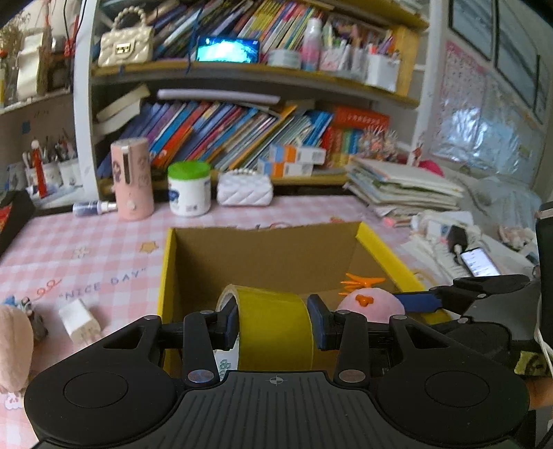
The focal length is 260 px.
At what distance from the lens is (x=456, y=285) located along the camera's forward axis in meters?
0.192

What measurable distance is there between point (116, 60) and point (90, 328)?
1.729ft

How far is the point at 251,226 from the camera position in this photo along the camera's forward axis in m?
0.536

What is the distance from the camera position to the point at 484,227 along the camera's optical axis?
3.704ft

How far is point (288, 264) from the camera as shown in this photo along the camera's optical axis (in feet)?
1.100

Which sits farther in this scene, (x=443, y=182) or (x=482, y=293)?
(x=443, y=182)

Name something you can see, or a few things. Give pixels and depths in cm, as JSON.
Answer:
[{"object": "cardboard box", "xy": [276, 256], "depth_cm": 32.6}]

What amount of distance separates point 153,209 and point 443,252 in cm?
67.4

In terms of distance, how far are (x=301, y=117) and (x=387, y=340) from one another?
2.338ft

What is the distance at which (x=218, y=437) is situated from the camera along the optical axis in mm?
39

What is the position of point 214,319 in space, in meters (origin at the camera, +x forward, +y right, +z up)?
(0.101, -0.026, -0.034)

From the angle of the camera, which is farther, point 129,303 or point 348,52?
point 348,52

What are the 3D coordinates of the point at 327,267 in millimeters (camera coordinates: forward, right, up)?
(353, 69, -40)

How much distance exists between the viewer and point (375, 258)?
0.997ft

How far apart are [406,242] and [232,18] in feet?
2.294

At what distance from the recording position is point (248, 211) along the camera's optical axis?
58.8 cm

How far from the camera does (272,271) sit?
33.4 centimetres

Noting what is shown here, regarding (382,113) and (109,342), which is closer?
(109,342)
